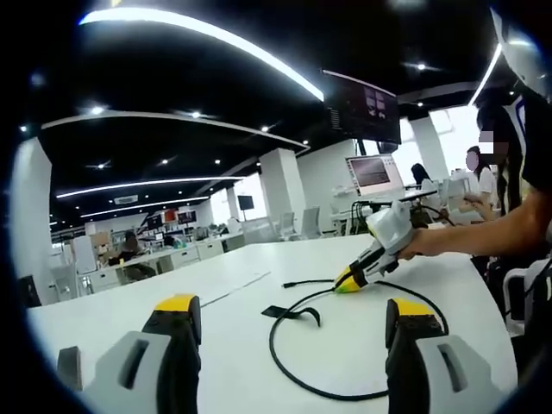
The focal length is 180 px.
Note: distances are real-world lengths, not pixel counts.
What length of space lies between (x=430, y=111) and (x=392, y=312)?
5.423 metres

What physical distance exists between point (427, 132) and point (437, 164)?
86.4 centimetres

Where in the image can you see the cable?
(285,366)

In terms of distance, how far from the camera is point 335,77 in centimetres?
70.3

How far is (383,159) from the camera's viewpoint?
939 millimetres

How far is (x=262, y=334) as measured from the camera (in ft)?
0.807

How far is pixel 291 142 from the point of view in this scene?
449.6cm

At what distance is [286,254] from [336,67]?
9.363 ft

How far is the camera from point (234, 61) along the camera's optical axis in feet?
5.633

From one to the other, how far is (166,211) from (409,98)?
7.911m

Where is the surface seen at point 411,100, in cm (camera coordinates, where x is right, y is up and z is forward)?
(283.7, 261.6, 295.4)

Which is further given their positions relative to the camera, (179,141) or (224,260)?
(179,141)

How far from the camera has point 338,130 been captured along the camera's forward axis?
775 mm

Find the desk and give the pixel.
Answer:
[259,371]

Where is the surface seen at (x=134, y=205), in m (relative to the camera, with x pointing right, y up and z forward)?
(-5.470, 0.229, 4.608)

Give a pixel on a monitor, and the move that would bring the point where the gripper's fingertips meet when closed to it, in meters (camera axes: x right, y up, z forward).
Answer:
(373, 172), offset (0.449, 0.264, 0.779)

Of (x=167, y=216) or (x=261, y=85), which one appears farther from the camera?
(x=167, y=216)

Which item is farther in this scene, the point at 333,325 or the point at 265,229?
the point at 265,229

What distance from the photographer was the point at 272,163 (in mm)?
4590

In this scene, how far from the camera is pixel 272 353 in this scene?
0.191 meters
